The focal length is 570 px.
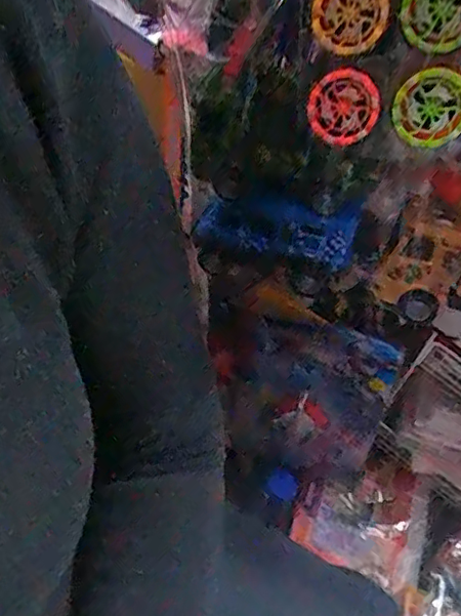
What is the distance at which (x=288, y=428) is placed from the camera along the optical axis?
0.623 meters

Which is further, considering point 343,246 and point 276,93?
point 343,246

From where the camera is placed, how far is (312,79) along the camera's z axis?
13.63 inches

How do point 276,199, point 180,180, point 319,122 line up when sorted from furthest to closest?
point 180,180 > point 276,199 > point 319,122

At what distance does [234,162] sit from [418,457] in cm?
44.5

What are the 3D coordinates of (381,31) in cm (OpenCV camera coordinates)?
(8.1, -14.8, 31.3)

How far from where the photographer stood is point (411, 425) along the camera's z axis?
26.69 inches

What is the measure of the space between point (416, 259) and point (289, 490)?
0.412 meters

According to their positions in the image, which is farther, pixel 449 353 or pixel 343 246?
pixel 449 353

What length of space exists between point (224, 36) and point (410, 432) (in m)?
0.486

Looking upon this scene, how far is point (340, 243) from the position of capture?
0.445 m

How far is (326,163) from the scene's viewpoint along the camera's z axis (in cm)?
37.1

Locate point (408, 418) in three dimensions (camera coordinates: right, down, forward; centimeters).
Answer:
(20.9, 13.1, 67.7)

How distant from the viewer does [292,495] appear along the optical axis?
74.5cm

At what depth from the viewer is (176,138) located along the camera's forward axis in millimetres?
466

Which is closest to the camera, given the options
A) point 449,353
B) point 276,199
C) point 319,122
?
point 319,122

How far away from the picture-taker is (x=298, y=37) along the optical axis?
13.74 inches

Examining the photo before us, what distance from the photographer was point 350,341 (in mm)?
559

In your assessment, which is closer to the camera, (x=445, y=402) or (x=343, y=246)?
(x=343, y=246)

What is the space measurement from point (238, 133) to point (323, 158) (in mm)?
80

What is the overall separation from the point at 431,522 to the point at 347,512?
99mm

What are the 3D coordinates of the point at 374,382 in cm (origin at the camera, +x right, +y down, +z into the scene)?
(14.5, 7.5, 57.8)

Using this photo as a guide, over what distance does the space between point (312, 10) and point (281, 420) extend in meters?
0.413
